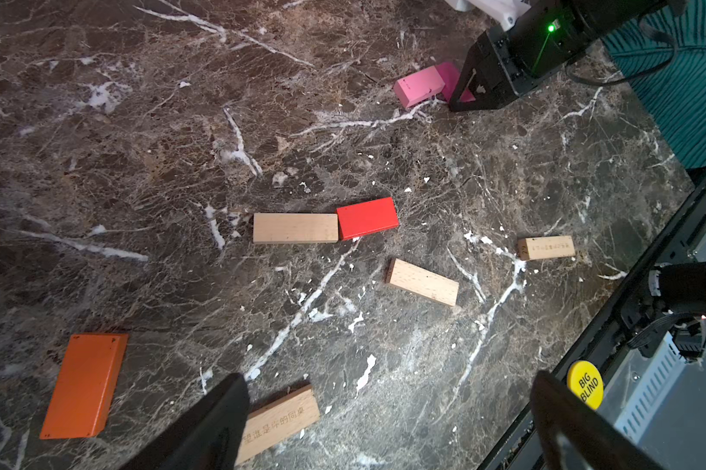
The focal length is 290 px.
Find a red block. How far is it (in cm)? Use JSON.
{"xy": [369, 216], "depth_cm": 29.3}
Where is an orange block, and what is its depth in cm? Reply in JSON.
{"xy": [87, 378], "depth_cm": 20.0}
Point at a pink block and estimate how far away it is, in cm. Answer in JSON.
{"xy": [424, 84], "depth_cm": 35.3}
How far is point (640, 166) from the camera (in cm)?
47.8
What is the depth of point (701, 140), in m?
0.54
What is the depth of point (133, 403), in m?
0.22
